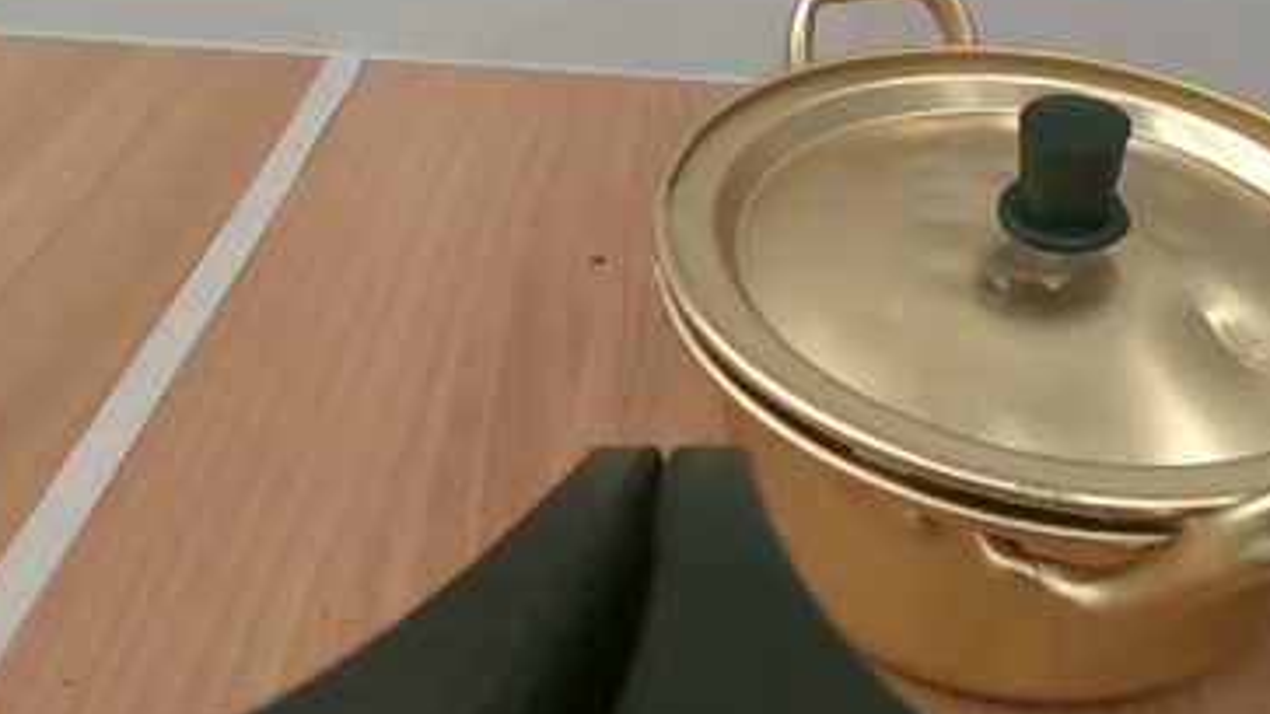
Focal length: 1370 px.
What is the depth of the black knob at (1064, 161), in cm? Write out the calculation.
Real span ≈ 3.3 cm
Endpoints: (1062, 253), (1067, 96)
Apparent span = √((1067 - 1062)² + (253 - 96)²) = 157 px
Depth = focal length × real span / apparent span = 1370 × 3.3 / 157 = 28.8 cm
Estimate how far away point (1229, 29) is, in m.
0.486
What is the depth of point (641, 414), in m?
0.340
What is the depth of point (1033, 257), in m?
0.275
